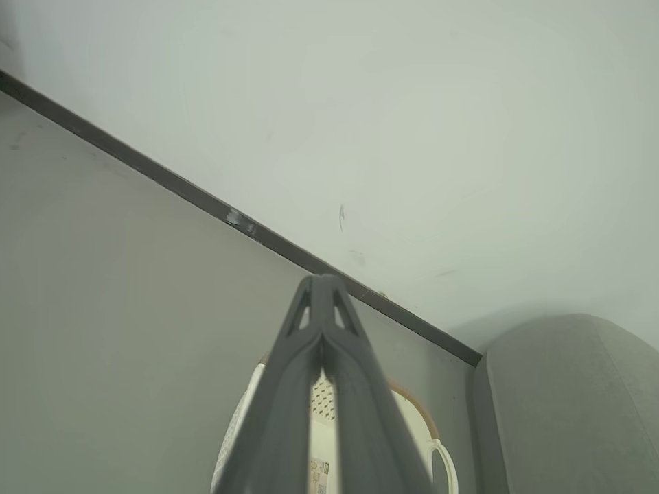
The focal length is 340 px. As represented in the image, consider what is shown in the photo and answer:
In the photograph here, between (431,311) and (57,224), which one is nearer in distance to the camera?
(57,224)

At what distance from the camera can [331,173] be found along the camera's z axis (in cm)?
62.4

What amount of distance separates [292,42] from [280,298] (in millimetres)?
456

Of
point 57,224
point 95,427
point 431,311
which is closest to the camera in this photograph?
point 95,427

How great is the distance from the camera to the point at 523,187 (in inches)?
22.18

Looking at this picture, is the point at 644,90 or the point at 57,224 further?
the point at 57,224

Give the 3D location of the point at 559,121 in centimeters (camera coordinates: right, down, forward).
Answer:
(34.3, -18.8, 49.1)

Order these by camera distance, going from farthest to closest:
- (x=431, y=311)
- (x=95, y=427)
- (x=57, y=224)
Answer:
(x=431, y=311), (x=57, y=224), (x=95, y=427)

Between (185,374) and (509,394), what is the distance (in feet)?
1.83

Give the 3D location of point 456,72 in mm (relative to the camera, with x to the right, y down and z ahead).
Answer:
(186, -256, 483)

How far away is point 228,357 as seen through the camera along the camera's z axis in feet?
1.79

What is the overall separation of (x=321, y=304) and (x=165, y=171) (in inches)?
28.06

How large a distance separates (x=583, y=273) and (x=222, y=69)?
75.1 centimetres

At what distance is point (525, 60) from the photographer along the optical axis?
0.46 m

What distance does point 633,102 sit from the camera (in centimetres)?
45.2

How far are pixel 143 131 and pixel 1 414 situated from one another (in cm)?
51.0

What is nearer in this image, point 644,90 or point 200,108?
point 644,90

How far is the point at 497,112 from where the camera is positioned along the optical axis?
504mm

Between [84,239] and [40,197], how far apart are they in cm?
10.6

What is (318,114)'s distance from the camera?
0.56 m

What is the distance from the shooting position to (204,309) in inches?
22.66

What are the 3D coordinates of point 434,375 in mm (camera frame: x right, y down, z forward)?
(238, 292, 769)

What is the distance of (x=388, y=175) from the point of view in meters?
0.60
